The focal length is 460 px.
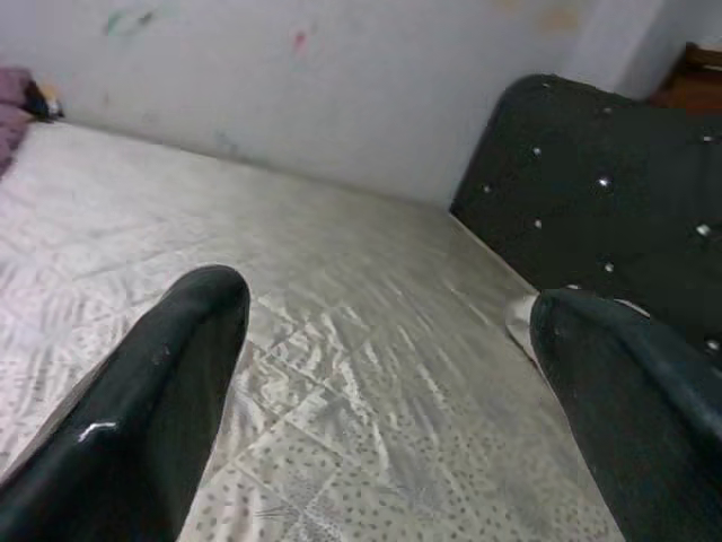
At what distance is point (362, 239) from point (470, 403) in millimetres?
537

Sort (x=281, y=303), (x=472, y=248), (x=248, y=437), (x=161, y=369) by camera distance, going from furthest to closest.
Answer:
(x=472, y=248) → (x=281, y=303) → (x=248, y=437) → (x=161, y=369)

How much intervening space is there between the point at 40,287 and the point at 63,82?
2.388ft

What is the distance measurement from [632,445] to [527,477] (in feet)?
2.101

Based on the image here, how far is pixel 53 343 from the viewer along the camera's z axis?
0.532 m

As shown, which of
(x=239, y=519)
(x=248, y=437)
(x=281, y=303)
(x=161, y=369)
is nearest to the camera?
(x=161, y=369)

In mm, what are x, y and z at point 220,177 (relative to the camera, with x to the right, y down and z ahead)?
(-364, -233, 1155)

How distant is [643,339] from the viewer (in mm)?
71

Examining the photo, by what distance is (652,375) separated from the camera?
65 millimetres

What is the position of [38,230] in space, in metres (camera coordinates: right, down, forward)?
(-0.508, -0.061, 0.708)

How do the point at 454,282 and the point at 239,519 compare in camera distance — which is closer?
the point at 239,519

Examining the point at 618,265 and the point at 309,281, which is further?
the point at 618,265

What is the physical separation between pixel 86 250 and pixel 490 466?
26.70 inches

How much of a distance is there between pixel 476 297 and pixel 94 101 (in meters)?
1.051

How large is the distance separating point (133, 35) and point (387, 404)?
104.2cm

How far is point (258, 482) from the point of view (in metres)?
0.475

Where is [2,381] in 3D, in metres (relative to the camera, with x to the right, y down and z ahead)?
(-0.374, 0.115, 0.470)

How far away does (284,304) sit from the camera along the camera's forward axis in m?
0.774

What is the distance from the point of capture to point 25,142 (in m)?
0.939

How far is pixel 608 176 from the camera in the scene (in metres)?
1.112

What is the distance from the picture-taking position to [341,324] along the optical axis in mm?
784

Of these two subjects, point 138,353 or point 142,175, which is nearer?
point 138,353

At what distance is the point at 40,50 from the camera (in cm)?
103.6
